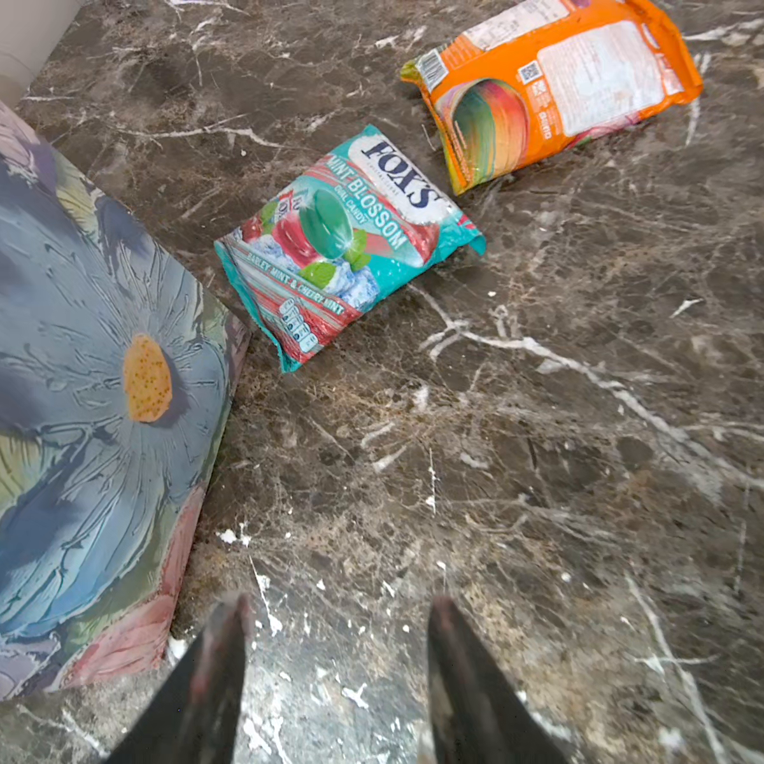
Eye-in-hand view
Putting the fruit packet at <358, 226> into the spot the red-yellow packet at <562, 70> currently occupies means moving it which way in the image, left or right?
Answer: right
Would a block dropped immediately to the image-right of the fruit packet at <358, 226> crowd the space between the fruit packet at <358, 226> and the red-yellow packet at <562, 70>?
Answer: yes
